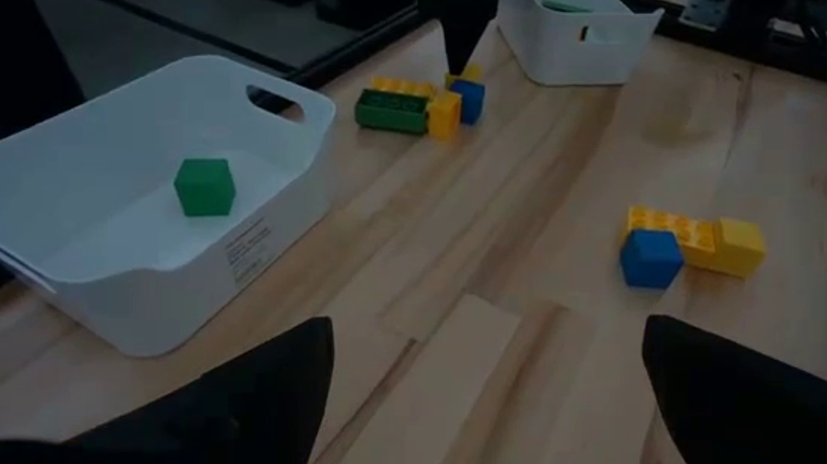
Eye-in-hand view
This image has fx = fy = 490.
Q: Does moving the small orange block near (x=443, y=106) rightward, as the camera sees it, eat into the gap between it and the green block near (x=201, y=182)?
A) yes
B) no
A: B
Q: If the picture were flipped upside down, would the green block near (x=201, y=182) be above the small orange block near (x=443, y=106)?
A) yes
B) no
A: A
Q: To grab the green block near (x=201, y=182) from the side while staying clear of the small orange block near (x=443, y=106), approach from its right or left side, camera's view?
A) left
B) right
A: A
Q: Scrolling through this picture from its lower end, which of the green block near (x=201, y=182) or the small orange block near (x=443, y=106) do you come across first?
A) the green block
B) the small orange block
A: A
